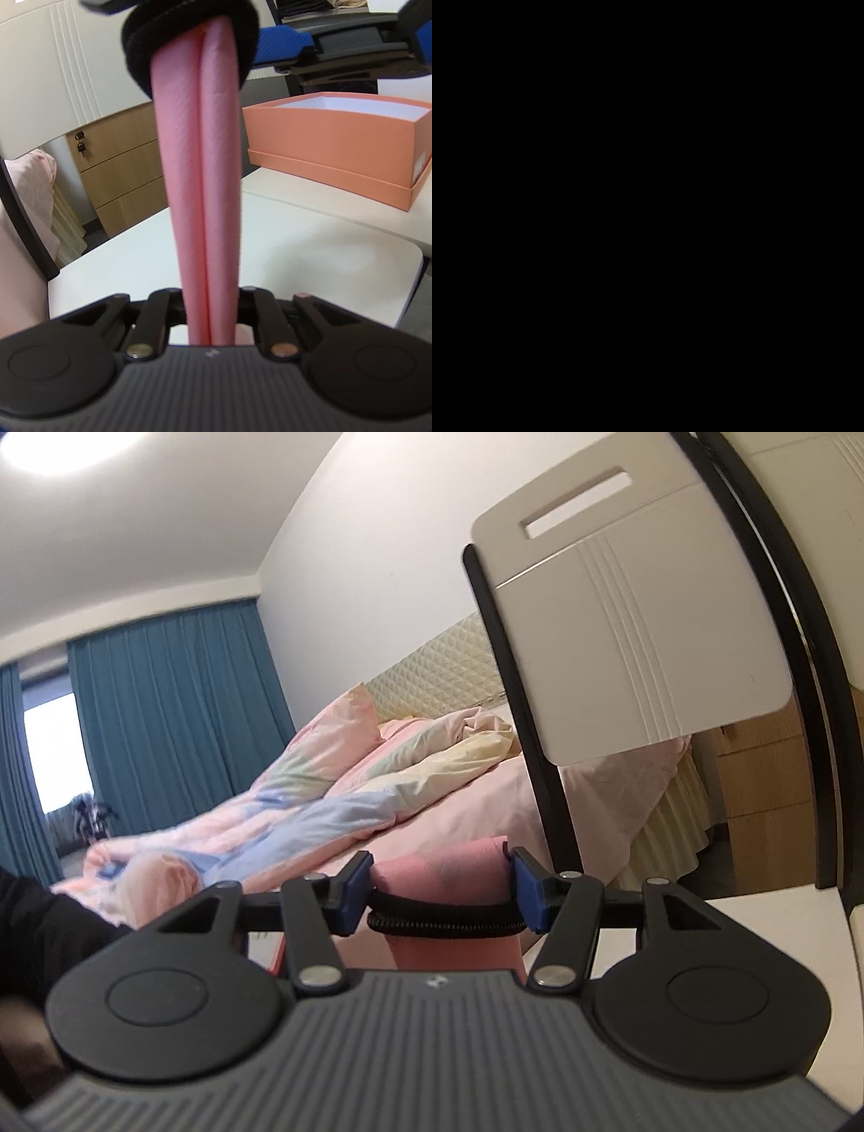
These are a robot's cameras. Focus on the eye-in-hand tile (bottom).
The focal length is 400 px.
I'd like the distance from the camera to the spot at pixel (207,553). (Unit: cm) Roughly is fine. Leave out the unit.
235
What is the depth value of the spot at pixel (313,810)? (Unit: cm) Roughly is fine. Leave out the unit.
49
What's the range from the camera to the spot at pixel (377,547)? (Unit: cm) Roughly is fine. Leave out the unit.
182
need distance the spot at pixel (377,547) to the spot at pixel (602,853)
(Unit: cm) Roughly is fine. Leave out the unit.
186
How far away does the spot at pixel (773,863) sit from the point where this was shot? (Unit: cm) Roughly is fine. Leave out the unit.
63
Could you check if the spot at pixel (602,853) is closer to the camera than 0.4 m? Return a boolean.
False
